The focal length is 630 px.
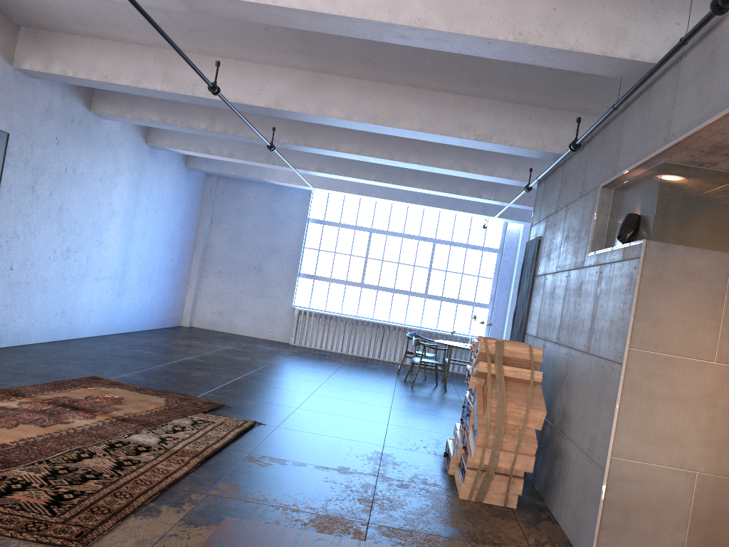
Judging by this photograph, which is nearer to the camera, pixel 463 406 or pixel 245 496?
pixel 245 496

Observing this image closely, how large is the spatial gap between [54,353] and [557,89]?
718 cm

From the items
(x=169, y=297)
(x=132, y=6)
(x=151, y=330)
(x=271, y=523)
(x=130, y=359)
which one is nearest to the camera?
(x=271, y=523)

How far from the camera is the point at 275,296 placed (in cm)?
1485

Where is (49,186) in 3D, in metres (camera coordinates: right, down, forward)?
(-4.72, -1.39, 8.70)

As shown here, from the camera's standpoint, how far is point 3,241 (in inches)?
312

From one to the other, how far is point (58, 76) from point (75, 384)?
379cm

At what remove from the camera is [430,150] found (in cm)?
921

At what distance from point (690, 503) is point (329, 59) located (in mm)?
5514

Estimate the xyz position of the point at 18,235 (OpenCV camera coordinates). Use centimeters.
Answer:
(-486, -68, 823)

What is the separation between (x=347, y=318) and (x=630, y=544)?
1111cm

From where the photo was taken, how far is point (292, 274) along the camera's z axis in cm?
1484

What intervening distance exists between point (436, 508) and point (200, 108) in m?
7.06

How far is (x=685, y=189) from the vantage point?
422 centimetres

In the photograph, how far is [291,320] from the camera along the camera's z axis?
14.8 meters

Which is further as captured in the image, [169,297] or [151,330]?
[169,297]

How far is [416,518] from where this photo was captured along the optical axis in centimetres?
444

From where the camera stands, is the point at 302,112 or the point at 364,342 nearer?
the point at 302,112

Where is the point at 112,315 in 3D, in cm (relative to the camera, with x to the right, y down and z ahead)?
(-495, 49, 1120)

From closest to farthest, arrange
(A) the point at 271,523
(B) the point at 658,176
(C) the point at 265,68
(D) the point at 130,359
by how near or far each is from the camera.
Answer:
1. (A) the point at 271,523
2. (B) the point at 658,176
3. (C) the point at 265,68
4. (D) the point at 130,359

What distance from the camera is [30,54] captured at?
24.8 feet

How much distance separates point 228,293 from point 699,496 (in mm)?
12393

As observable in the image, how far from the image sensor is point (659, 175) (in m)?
4.26
